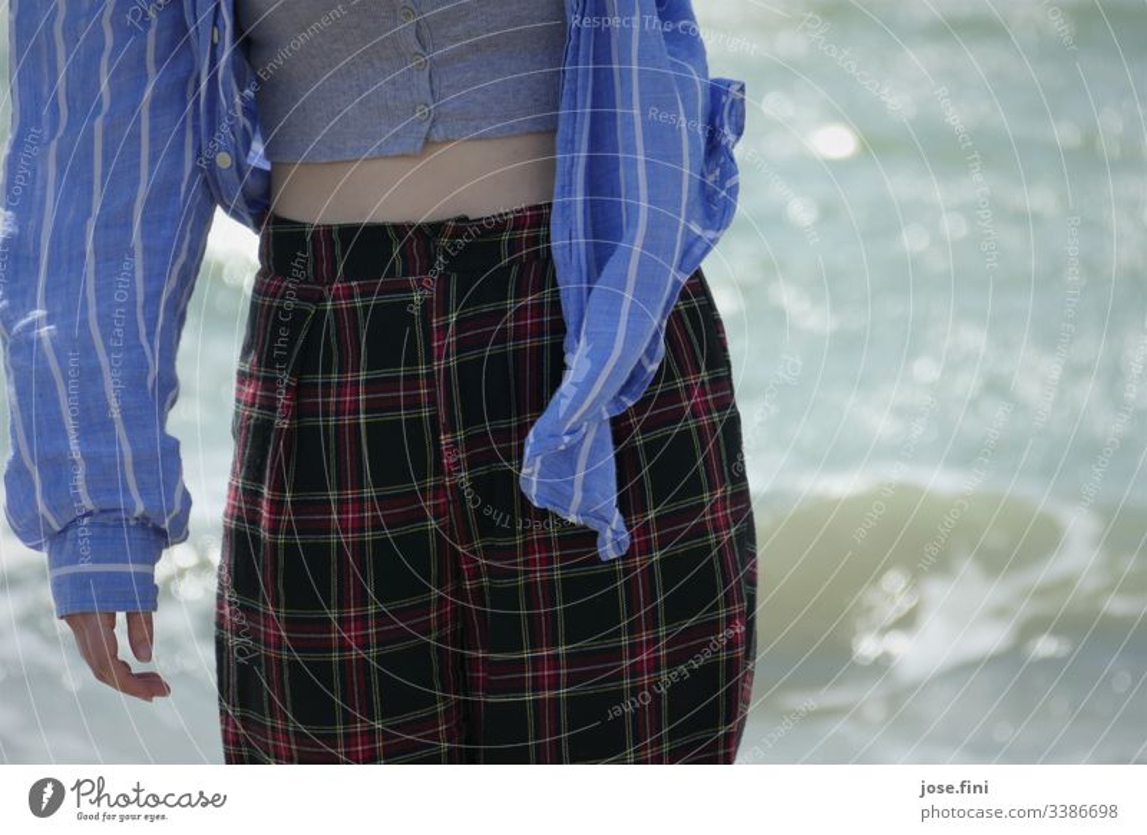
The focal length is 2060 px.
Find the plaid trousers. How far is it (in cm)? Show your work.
Position in the image: (448, 521)
Opposite edges: (258, 267), (693, 762)
Size in pixels = sqrt((693 - 258)**2 + (762 - 267)**2) = 659 px
Actual size ~ 55.8 cm
Distance from the camera = focal length * actual size / size in pixels = 2060 * 55.8 / 659 = 174.4 cm
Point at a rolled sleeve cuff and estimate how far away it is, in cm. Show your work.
Position in the image: (105, 567)
Opposite edges: (49, 574), (158, 558)
Size in pixels = sqrt((158 - 49)**2 + (574 - 558)**2) = 110 px
Actual size ~ 9.4 cm
Distance from the camera = focal length * actual size / size in pixels = 2060 * 9.4 / 110 = 176.0 cm
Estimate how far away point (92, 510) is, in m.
1.750
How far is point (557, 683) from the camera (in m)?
1.754
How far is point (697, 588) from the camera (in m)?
1.770
